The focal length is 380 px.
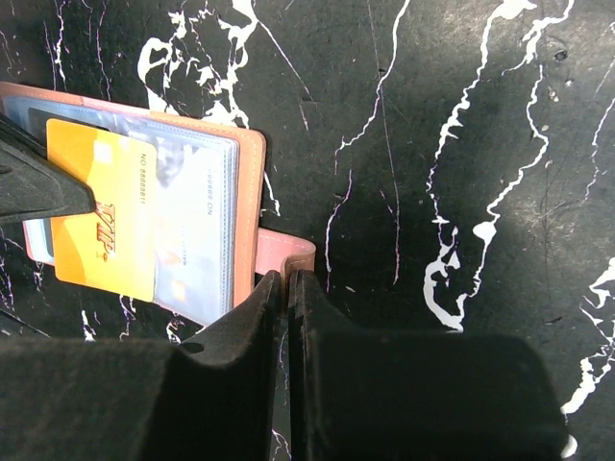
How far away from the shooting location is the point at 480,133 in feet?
0.391

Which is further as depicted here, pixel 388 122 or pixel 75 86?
pixel 75 86

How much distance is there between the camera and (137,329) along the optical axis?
0.230 meters

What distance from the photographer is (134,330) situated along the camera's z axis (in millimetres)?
232

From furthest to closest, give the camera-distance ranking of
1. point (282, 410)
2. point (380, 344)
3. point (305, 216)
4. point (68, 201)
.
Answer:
point (282, 410) → point (68, 201) → point (305, 216) → point (380, 344)

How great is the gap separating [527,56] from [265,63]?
3.38 inches

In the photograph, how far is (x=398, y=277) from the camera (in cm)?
14.8

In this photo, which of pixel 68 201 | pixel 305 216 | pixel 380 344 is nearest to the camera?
pixel 380 344

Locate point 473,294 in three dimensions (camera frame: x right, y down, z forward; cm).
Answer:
(6.1, 2.2, 13.8)

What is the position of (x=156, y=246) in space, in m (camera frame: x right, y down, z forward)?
(-0.074, 0.006, 0.184)

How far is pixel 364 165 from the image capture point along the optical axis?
13.8 centimetres

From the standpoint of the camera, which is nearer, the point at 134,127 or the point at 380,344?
the point at 380,344

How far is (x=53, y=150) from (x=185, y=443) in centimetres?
18.2

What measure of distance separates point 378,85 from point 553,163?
0.196 ft

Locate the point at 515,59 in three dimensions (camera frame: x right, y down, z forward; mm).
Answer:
(60, -51, 109)

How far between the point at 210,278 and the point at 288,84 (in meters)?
0.093

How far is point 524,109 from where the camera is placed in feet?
0.368

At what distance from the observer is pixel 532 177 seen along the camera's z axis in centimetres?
11.8

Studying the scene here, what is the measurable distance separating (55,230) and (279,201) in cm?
12.6

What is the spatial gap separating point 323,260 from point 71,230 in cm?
13.3

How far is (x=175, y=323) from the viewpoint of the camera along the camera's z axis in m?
0.213

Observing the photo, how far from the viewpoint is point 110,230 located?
18.7 centimetres
